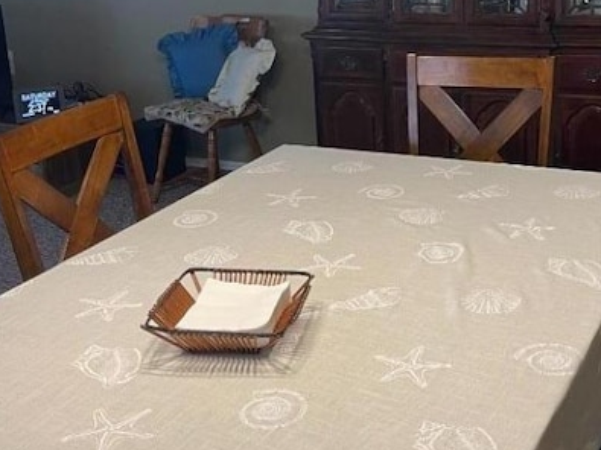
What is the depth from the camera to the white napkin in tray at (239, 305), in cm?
134.5
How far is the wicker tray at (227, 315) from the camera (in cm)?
133.4
